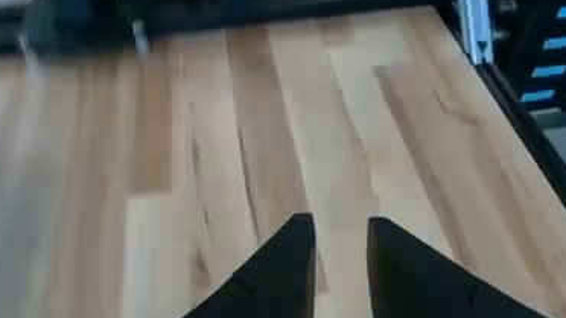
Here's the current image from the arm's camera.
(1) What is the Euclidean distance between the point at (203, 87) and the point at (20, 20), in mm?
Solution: Around 221 mm, point to point.
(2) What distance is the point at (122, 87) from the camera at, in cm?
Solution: About 45.9 cm from the camera.
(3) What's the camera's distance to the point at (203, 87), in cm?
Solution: About 45.5 cm.
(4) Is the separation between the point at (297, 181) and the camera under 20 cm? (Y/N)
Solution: N.
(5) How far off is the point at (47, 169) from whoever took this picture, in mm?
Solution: 394 mm or so.
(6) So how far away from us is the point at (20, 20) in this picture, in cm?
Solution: I'd estimate 51.4 cm.
